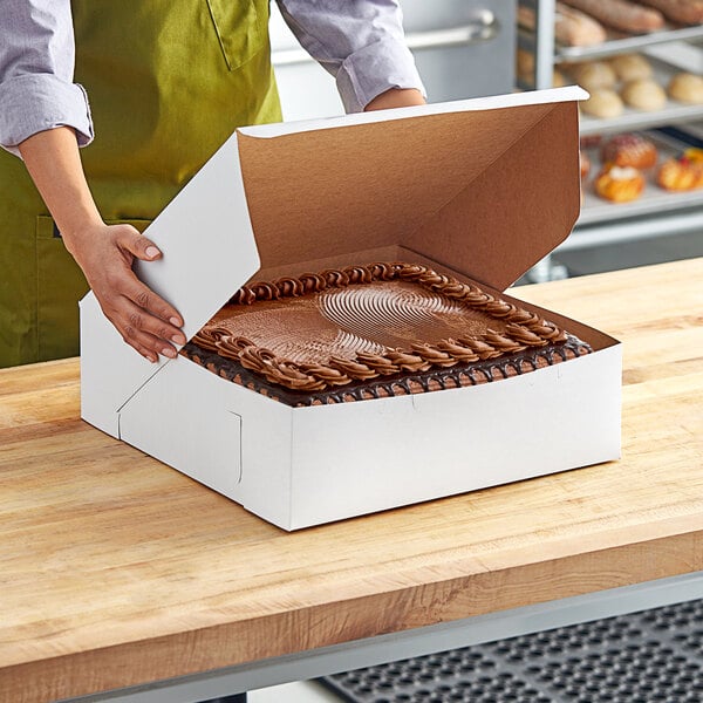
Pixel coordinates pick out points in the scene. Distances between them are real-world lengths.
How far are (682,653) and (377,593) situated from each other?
6.01ft

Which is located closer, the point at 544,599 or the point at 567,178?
the point at 544,599

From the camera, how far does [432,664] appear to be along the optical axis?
3.38 metres

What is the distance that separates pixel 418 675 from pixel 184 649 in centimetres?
174

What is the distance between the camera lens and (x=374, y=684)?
3.26 meters

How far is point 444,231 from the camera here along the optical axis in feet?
7.90

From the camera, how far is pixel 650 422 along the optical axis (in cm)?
220

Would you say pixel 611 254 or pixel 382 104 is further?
pixel 611 254

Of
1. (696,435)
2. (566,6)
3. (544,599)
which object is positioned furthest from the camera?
(566,6)

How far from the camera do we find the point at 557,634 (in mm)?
3496

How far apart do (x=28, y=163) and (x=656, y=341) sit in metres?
0.76

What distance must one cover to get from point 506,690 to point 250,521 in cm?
142

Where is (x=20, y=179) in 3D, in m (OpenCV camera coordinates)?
(-0.43, -0.22, 2.92)

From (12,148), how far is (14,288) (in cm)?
78

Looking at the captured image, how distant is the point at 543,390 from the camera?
1954mm

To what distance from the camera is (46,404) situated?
7.61ft

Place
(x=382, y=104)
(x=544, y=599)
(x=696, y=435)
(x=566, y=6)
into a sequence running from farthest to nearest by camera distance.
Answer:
1. (x=566, y=6)
2. (x=382, y=104)
3. (x=696, y=435)
4. (x=544, y=599)

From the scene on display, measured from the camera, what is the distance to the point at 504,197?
7.43ft

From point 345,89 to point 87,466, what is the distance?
81cm

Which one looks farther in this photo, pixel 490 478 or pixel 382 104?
pixel 382 104

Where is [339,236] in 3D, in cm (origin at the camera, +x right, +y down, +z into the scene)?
(-1, -12, 230)

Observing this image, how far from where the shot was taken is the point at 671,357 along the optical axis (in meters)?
2.45

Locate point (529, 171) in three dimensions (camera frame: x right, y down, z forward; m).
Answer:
(0.17, -0.18, 2.21)
